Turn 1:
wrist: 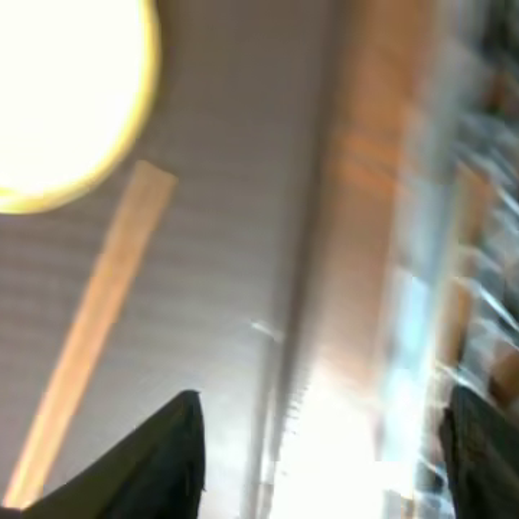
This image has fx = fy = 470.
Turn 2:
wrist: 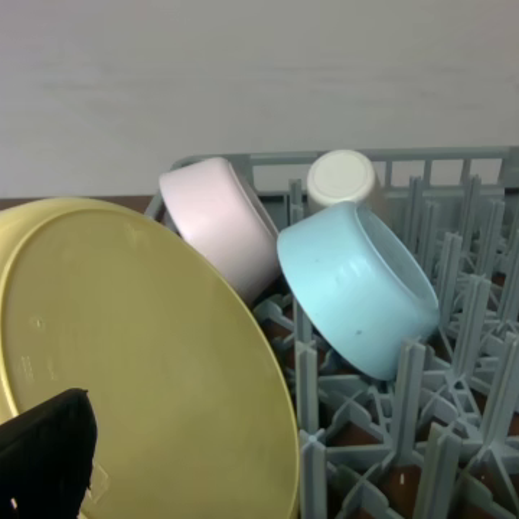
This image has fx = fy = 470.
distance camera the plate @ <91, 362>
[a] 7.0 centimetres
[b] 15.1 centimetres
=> b
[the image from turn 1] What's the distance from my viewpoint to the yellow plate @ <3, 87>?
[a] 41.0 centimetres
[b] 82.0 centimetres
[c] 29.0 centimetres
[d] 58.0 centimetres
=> c
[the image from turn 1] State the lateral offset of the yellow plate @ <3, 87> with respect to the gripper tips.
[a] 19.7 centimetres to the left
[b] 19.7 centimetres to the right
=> a
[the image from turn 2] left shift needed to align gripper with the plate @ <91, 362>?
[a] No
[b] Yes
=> b
